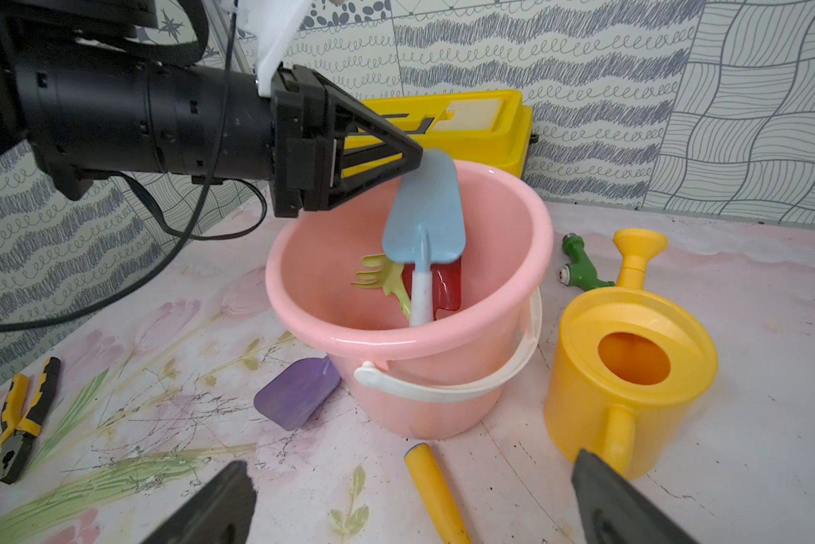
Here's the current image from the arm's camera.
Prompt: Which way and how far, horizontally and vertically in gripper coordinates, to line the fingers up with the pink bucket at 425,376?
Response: To line the gripper up with the pink bucket at 425,376 in its own frame, it should move 9 mm right and 58 mm down.

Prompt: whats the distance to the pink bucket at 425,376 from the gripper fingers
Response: The pink bucket at 425,376 is 120 mm away.

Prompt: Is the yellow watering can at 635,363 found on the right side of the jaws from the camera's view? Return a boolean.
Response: True

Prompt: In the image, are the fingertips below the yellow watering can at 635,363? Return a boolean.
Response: True.

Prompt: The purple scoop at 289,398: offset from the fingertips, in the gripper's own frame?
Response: The TCP reaches the purple scoop at 289,398 after a tool-frame translation of 134 mm left, 187 mm down and 220 mm forward.

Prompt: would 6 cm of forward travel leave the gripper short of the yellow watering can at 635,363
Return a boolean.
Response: True

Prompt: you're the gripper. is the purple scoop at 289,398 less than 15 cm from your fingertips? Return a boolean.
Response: False

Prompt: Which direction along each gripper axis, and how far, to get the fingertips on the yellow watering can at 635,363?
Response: Go 164 mm right, 74 mm down and 137 mm forward.

